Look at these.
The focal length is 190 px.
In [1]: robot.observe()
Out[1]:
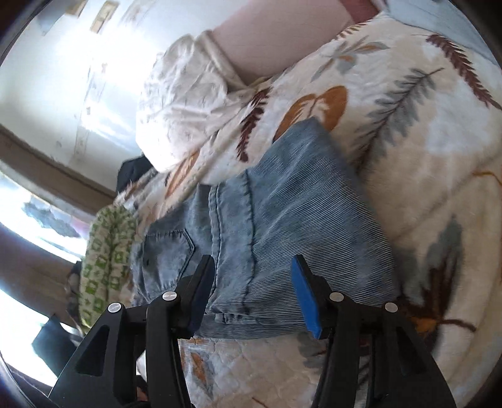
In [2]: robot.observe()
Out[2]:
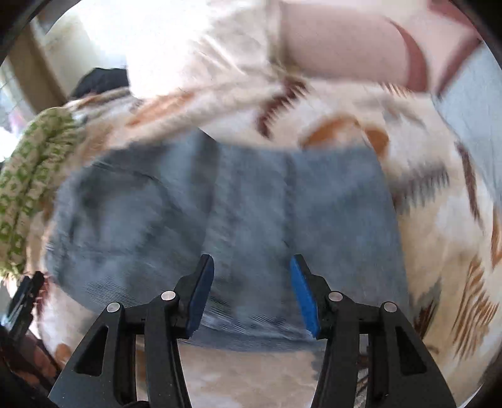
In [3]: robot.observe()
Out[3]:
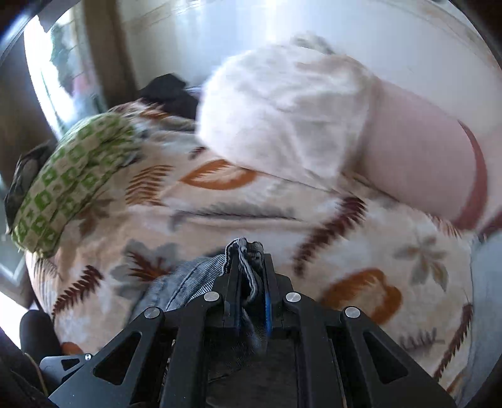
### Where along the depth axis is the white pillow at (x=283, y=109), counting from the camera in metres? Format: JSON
{"answer_m": 0.325}

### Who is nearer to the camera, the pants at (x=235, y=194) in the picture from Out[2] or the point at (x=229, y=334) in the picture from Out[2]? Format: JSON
{"answer": "point at (x=229, y=334) in the picture from Out[2]"}

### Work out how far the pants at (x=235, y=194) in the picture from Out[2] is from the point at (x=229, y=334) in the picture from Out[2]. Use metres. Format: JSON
{"answer_m": 0.130}

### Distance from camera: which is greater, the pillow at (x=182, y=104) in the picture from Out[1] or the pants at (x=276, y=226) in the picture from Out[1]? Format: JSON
{"answer": "pillow"}

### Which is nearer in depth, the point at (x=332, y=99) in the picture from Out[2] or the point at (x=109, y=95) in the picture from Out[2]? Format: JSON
{"answer": "point at (x=332, y=99) in the picture from Out[2]"}

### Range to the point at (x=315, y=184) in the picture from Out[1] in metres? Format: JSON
{"answer_m": 0.158}

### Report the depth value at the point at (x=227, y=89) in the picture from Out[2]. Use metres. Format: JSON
{"answer_m": 0.344}

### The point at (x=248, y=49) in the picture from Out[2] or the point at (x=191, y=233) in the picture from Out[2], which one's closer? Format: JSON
{"answer": "point at (x=191, y=233) in the picture from Out[2]"}

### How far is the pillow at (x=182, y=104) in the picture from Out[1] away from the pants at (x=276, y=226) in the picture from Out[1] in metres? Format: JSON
{"answer_m": 0.400}

